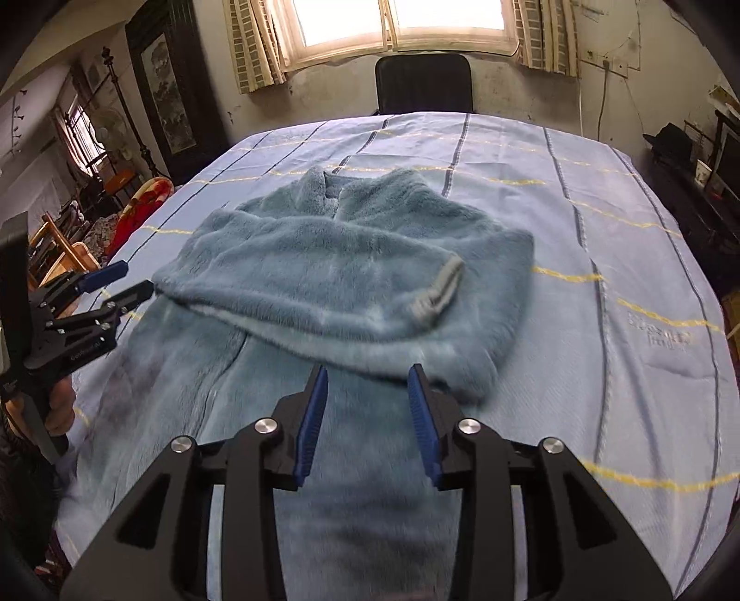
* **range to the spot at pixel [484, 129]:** 43.1 cm
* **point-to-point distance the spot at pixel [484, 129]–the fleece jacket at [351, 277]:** 45.0 cm
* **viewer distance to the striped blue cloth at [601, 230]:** 22.8 cm
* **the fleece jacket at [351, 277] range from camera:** 20.3 cm
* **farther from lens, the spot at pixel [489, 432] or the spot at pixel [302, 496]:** the spot at pixel [302, 496]
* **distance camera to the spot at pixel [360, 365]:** 16.5 cm
